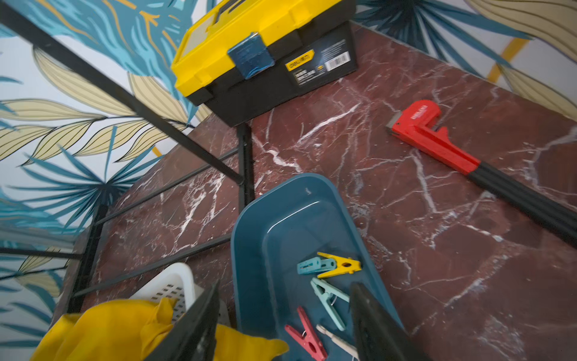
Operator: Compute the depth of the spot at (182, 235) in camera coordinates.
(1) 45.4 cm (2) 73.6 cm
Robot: 1
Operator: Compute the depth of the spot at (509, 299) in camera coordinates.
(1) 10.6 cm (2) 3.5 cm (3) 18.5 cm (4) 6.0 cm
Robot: 3
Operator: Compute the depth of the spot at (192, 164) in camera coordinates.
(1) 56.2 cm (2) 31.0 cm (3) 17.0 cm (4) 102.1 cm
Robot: 1
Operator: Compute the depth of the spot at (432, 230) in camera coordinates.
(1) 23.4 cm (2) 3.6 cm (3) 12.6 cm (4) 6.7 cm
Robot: 1
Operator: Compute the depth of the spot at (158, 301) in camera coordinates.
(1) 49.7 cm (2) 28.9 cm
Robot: 2
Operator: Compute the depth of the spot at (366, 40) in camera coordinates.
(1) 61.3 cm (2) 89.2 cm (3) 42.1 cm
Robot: 3
